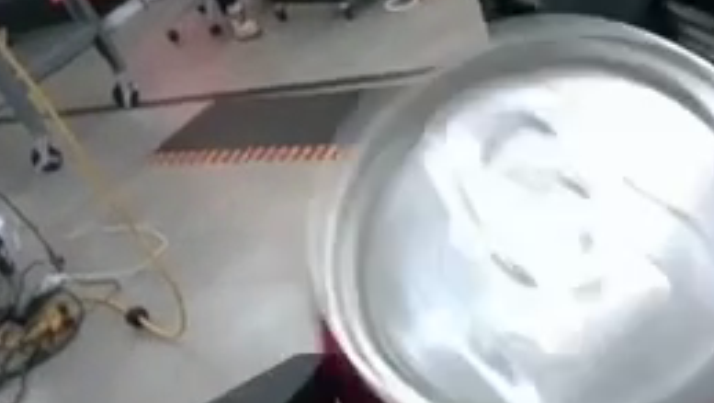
As far as I can tell, the surface at (x=191, y=73) is 4.66 m from the camera.
Relative to the camera, the surface at (x=547, y=150) sits at a depth of 0.11 m.
The surface at (x=638, y=305) sits 0.10 m from the camera.
